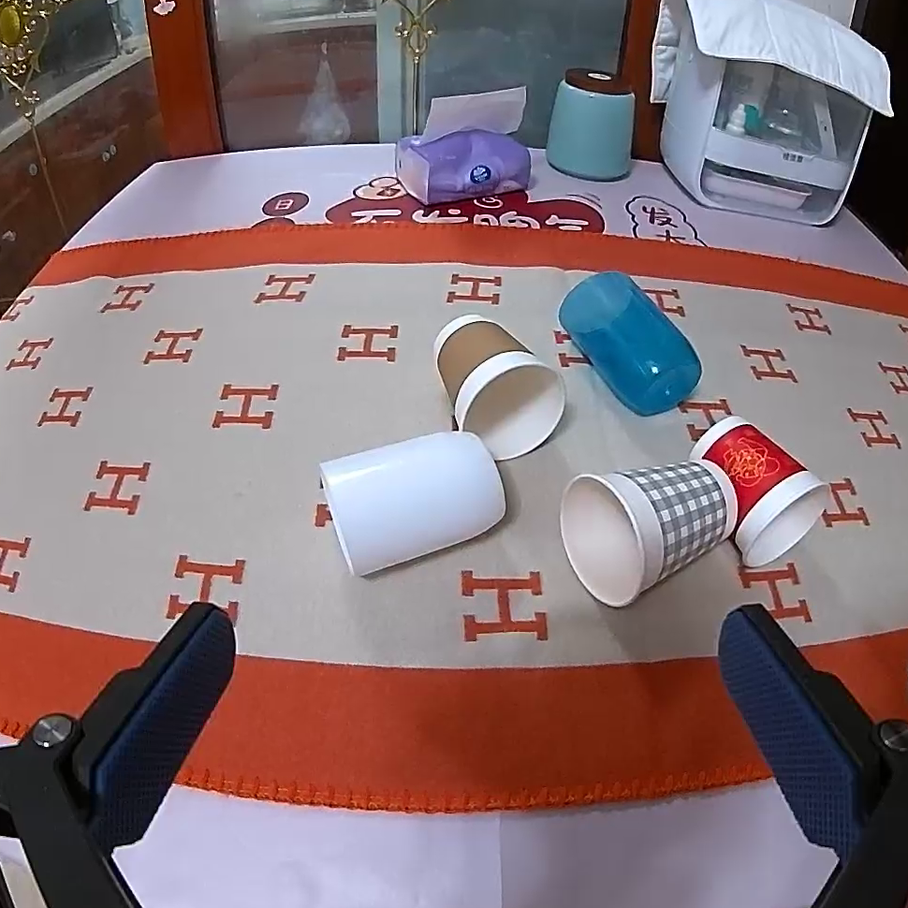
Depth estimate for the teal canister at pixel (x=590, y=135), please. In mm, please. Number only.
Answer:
635
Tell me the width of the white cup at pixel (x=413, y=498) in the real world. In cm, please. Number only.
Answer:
6.2
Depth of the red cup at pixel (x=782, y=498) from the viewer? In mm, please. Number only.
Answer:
288
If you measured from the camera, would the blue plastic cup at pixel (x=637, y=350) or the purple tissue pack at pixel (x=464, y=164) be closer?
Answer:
blue plastic cup
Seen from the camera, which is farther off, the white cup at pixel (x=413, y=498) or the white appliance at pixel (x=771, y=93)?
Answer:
white appliance
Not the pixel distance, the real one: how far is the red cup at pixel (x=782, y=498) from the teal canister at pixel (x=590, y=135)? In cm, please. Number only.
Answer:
54.4
